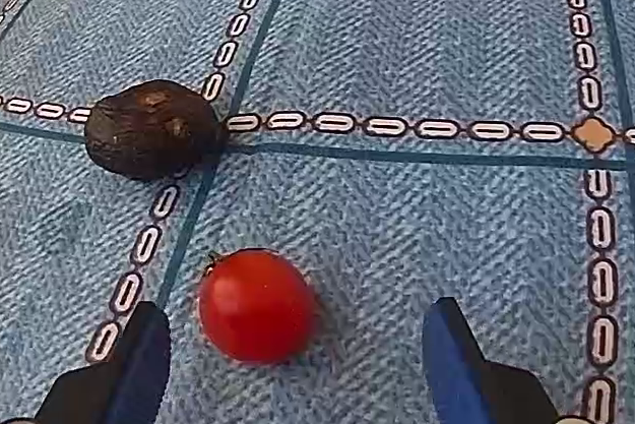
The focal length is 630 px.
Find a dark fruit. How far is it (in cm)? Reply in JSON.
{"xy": [157, 128], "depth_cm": 17.3}
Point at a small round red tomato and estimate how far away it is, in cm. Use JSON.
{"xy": [259, 307], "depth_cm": 13.5}
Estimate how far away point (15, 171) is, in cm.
20.5
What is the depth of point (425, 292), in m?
0.15
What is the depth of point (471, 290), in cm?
14.6
